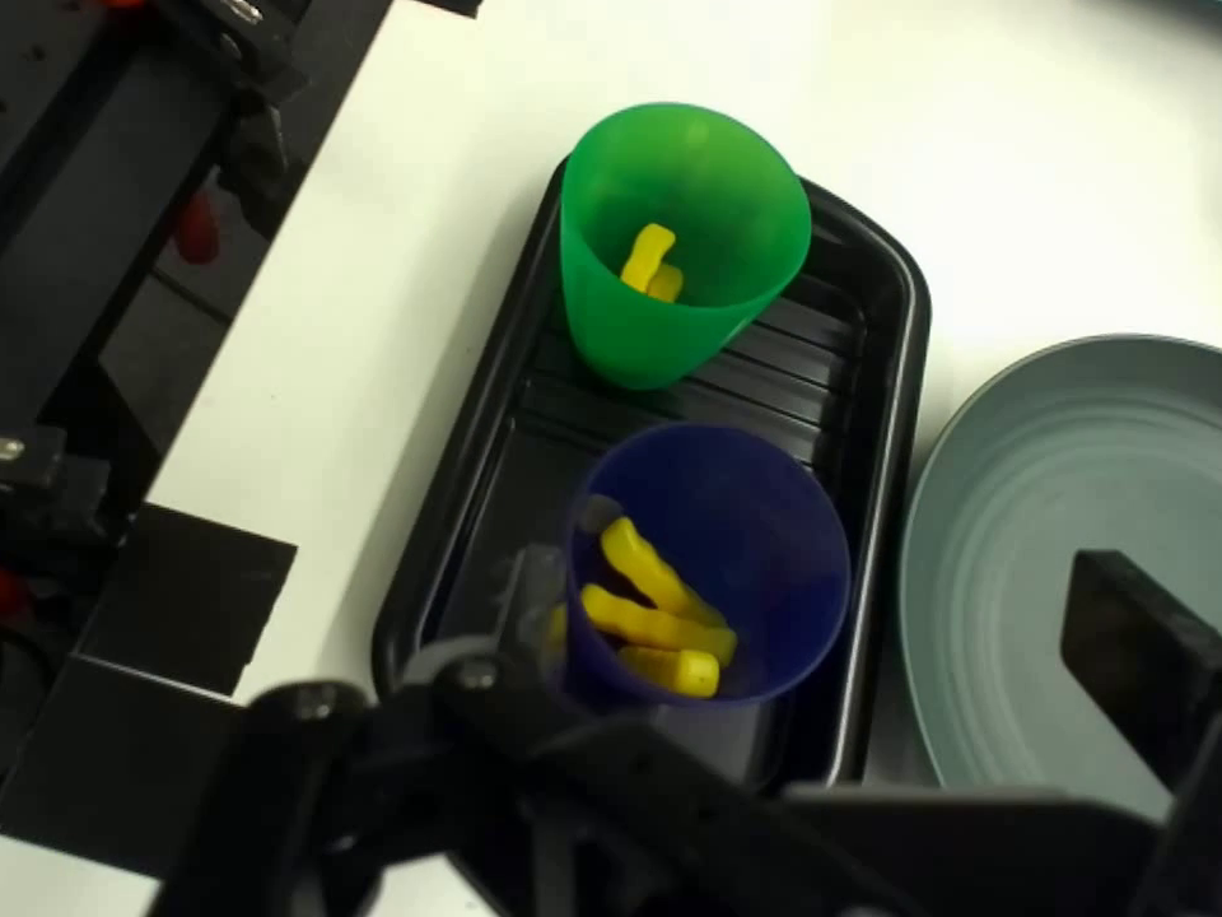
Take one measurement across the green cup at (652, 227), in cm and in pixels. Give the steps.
True span ≈ 7.7 cm
Edge pixels: (573, 148), (749, 324)
Apparent span = √((749 − 573)² + (324 − 148)²) = 249 px
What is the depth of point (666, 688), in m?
0.26
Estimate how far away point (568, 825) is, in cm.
9.1
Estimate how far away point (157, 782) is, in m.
0.27
